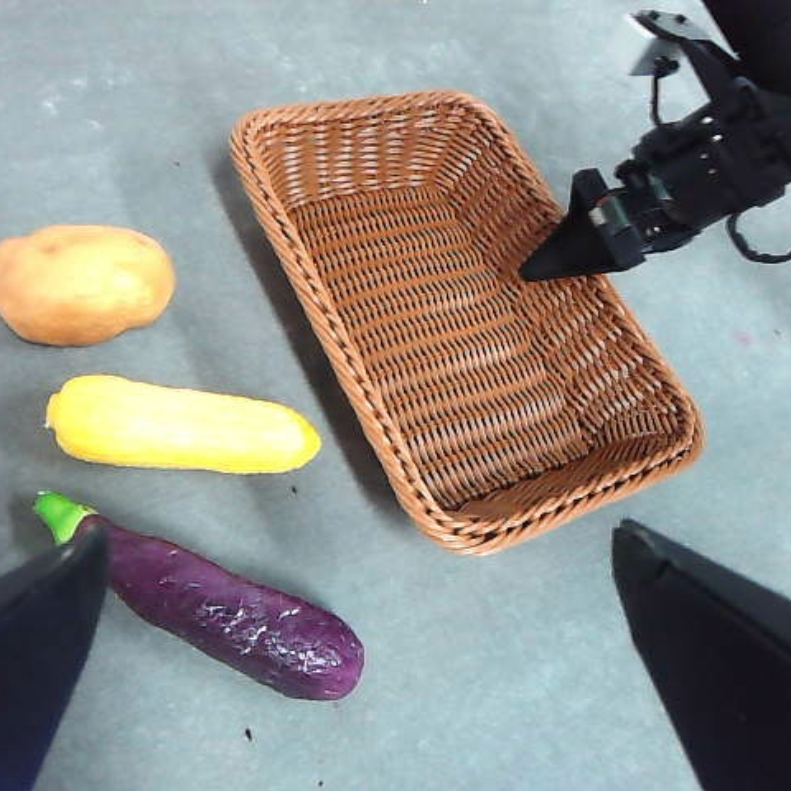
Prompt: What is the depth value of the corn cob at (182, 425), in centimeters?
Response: 36.8 centimeters

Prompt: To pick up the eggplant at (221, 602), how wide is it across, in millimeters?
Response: 35 millimeters

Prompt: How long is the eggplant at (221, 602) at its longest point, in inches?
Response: 6.1 inches

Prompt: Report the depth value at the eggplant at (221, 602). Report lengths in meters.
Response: 0.332 meters

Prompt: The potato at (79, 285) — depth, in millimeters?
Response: 376 millimeters

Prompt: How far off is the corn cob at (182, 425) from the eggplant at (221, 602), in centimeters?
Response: 8.9 centimeters

